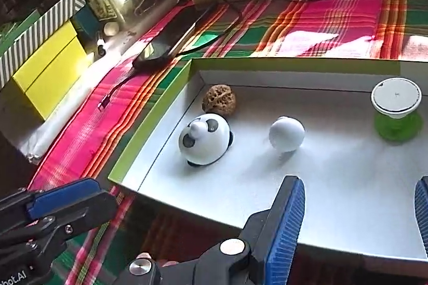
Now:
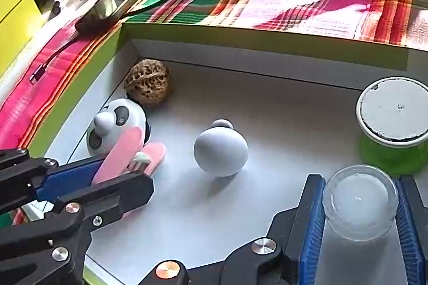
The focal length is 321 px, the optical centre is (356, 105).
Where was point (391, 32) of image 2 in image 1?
[391, 53]
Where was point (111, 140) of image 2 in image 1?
[204, 141]
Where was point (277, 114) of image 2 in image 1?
[319, 112]
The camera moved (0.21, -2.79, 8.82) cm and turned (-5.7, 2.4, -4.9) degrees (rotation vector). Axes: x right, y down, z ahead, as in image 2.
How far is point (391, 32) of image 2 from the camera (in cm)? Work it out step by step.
Match in image 1: (391, 53)
Lens distortion: small
With the camera's turn undone = (391, 53) rotated by (5.7, -2.4, 4.9) degrees = (384, 23)
Disparity in y = 23 - 32 = -9 px, too small to triangulate
Depth ≈ 21.0 cm
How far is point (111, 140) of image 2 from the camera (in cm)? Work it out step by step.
Match in image 1: (204, 141)
Lens distortion: too large to triangulate
Depth ≈ 13.8 cm
